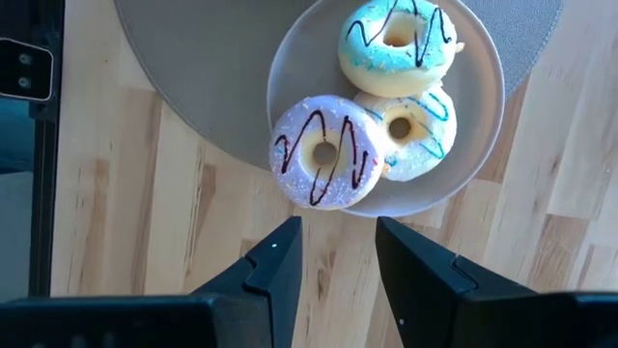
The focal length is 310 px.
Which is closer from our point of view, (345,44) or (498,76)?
(345,44)

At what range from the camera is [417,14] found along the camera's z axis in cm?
22.1

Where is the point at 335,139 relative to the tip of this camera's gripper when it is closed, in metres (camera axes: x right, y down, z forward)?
(0.006, -0.044, 0.114)

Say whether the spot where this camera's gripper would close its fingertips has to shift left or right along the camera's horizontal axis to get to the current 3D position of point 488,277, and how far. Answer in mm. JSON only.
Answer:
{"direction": "right", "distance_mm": 25}

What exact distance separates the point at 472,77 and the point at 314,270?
8.64 inches

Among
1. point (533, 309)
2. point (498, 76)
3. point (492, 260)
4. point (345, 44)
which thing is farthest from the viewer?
point (492, 260)

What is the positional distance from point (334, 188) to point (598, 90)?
24.2 centimetres

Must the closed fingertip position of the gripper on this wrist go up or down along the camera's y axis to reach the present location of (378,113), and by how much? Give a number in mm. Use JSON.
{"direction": "up", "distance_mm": 65}

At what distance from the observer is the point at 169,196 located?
29.4 cm

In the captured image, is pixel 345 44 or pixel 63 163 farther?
pixel 63 163

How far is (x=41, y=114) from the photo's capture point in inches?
11.14

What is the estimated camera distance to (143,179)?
0.961 ft

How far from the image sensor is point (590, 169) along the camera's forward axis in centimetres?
27.0

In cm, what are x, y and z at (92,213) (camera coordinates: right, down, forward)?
(-21.4, 3.6, 30.1)

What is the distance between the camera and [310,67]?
0.867 feet

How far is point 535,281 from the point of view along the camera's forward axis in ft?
0.938

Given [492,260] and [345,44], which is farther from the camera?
[492,260]

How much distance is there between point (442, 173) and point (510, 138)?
0.065m

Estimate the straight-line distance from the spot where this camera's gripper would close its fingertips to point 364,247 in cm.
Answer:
19.2

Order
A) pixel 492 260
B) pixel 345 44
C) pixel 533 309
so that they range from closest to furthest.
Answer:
1. pixel 533 309
2. pixel 345 44
3. pixel 492 260

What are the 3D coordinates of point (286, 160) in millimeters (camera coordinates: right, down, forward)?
(-19, -11, 230)

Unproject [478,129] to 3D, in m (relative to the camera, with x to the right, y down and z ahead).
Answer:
(0.143, -0.041, 0.269)

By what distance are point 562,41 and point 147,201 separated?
1.282 feet

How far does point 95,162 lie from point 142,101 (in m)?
0.076

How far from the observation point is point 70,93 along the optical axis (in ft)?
0.932

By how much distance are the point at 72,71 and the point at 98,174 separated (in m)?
0.096

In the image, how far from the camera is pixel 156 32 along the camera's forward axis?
10.71 inches
